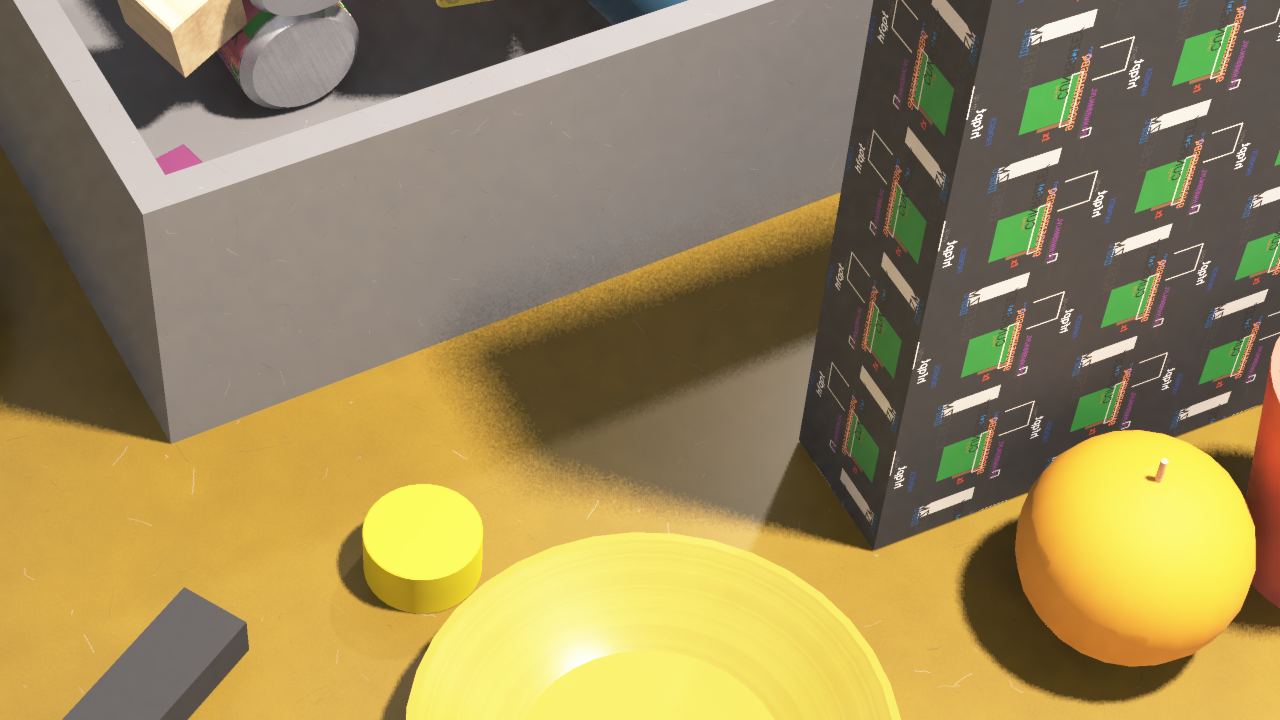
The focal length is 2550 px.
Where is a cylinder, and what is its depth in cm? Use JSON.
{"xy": [422, 548], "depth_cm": 88.1}
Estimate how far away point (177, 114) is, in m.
1.04
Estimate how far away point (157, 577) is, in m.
0.89
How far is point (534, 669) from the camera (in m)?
0.87
